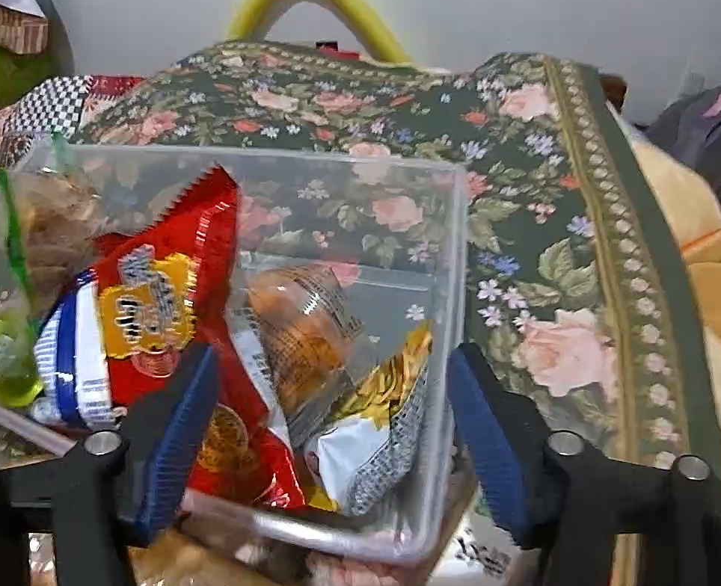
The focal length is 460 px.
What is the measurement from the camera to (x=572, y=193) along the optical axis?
0.301 m

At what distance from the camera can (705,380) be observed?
0.188 meters

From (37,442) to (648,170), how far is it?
1.345ft

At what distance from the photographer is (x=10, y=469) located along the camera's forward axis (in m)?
0.064

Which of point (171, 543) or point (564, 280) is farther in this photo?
point (564, 280)

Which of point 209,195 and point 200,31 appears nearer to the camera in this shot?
point 209,195

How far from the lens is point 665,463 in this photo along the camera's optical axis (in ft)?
0.547

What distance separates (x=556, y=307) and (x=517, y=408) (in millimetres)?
167

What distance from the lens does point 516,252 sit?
26.9 cm

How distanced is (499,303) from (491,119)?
0.222 meters

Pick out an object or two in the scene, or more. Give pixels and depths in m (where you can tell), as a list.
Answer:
- red snack bag (165, 298): 0.134 m
- white packet (475, 567): 0.130 m
- bedspread (554, 209): 0.289 m
- bin (449, 223)

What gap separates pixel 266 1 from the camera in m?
1.095

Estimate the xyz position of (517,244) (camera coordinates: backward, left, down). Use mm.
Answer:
(-273, -97, -28)

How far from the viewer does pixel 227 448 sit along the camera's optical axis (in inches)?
5.19

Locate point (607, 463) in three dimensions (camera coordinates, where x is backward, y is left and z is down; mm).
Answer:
(-73, -46, 33)

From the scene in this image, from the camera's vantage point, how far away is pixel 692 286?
0.735ft

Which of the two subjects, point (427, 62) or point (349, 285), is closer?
point (349, 285)

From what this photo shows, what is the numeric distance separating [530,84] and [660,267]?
0.243 m
